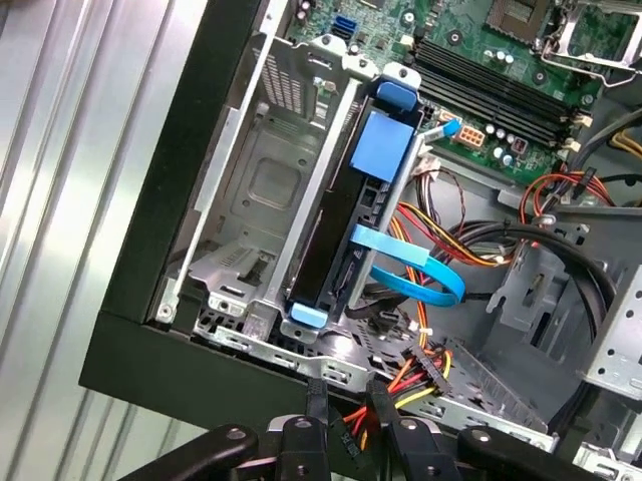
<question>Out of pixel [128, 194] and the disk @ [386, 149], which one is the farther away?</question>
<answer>Pixel [128, 194]</answer>
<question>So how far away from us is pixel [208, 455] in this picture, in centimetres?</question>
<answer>9.1 cm</answer>
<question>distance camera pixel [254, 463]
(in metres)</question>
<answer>0.098 m</answer>
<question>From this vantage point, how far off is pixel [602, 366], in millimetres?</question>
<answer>186 mm</answer>
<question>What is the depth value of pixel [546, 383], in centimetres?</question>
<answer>25.3 cm</answer>
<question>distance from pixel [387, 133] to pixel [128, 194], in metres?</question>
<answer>0.244 m</answer>
